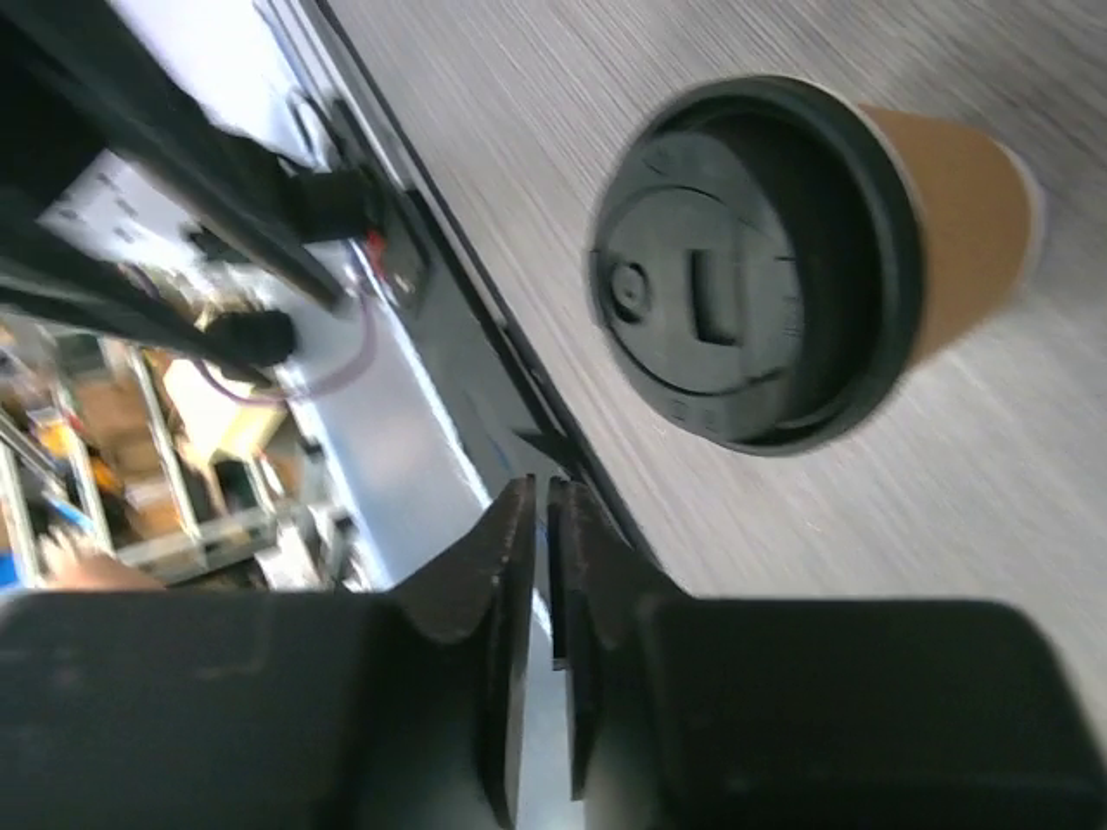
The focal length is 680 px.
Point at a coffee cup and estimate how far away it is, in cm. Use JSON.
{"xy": [798, 241], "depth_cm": 12.9}
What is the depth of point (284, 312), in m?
0.889
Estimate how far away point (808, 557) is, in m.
0.288
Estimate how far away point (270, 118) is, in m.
0.752
